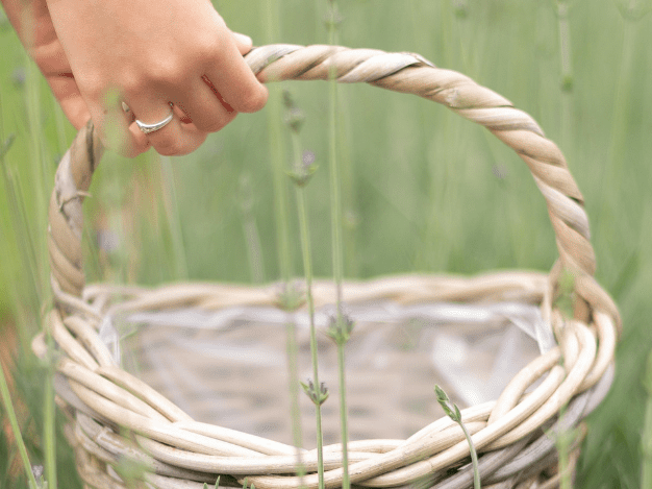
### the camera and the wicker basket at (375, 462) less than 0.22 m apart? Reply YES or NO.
NO

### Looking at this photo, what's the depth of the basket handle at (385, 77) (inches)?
Approx. 23.3 in

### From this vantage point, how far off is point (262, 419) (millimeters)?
Approx. 799 mm

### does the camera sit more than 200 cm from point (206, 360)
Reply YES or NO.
NO

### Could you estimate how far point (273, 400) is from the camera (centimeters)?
Approx. 81.1 cm

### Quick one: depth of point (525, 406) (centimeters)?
Approx. 56.1 cm

